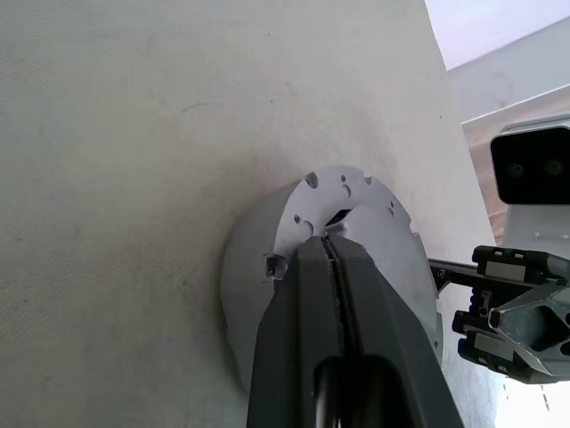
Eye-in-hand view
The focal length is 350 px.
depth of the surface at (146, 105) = 4 in
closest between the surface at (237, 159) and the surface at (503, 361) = the surface at (237, 159)
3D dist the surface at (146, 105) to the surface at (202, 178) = 1 in
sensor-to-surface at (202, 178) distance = 4 in
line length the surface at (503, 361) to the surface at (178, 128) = 6 in
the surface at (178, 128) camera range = 4 in
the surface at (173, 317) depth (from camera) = 4 in
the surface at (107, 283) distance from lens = 3 in
